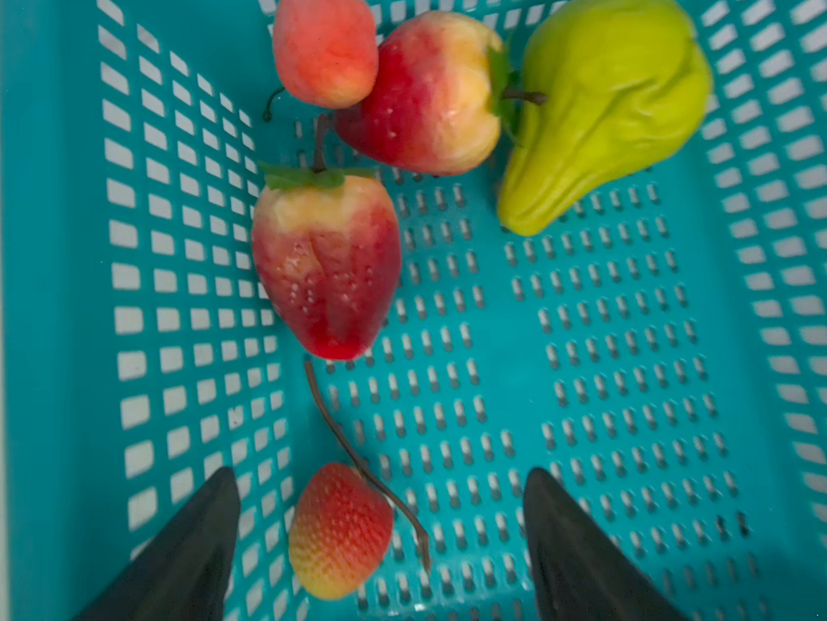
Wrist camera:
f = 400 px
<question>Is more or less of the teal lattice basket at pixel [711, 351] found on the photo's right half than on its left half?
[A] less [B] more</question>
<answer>[B] more</answer>
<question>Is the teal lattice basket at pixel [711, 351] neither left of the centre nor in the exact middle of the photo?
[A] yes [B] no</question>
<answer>[A] yes</answer>
